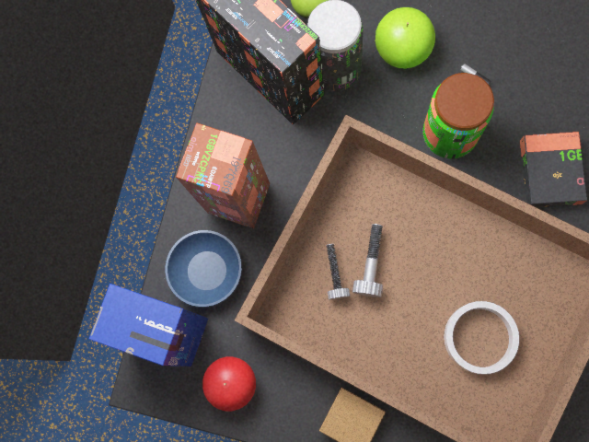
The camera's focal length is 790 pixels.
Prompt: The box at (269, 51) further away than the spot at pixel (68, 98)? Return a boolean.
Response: false

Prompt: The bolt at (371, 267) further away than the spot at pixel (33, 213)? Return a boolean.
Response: false

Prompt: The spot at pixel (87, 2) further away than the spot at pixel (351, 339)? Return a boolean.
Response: true

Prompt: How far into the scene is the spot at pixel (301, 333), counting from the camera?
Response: 41.2 in

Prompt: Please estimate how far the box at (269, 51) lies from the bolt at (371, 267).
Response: 12.2 in

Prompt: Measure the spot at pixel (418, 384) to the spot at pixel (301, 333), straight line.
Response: 6.5 in

